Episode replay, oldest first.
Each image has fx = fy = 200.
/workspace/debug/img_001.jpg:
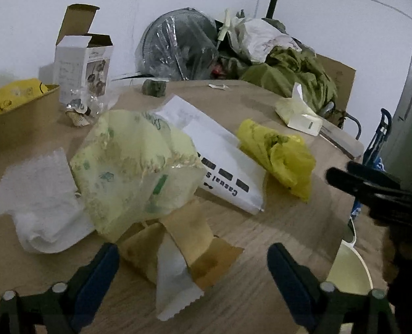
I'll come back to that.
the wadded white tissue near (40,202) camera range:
4.8 inches
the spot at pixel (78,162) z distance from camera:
6.9 inches
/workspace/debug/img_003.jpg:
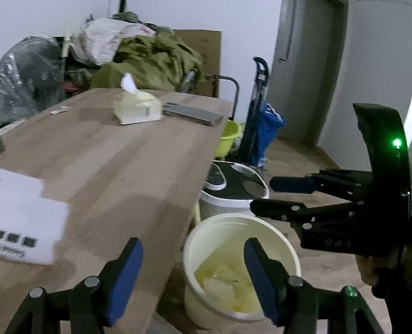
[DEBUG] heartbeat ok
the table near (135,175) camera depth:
10.7 inches
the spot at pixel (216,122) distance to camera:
19.0 inches
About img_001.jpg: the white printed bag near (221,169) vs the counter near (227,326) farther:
The white printed bag
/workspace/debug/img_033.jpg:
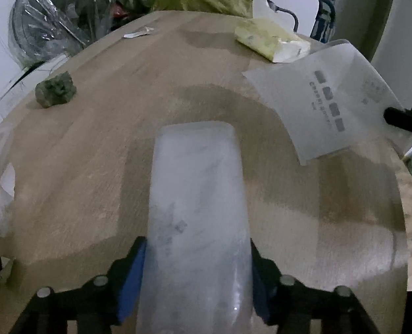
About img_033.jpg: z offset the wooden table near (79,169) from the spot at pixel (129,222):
0.9 inches
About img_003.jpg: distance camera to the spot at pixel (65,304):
2.0 inches
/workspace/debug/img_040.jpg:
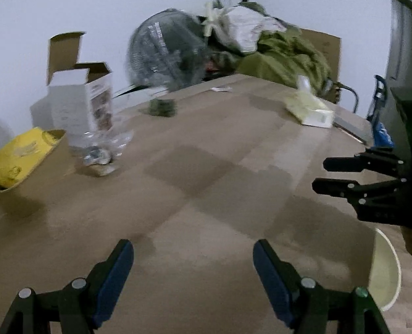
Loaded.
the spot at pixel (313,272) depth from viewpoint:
6.7 inches
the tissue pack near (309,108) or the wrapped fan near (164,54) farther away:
The wrapped fan
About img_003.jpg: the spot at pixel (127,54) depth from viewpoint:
32.9 inches
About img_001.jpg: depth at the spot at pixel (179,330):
3.8 inches
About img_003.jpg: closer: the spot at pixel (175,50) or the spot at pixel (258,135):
The spot at pixel (175,50)
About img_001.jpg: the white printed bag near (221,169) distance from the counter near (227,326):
5.6 inches
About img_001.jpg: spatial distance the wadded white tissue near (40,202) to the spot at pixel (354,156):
23.8 inches
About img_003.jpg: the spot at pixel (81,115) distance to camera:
18.0 inches
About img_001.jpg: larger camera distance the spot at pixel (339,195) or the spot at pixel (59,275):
The spot at pixel (339,195)
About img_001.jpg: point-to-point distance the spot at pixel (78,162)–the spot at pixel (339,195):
14.3 inches
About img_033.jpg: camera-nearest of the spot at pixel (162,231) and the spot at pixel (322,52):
The spot at pixel (162,231)
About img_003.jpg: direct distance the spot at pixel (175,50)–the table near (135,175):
31.5 inches
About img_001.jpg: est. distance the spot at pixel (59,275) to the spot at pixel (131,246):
2.5 inches
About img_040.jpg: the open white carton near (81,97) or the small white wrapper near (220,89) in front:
The open white carton
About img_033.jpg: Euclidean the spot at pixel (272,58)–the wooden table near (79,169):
12.7 inches
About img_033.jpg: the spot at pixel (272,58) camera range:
11.6 inches
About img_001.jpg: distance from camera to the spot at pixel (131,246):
4.9 inches
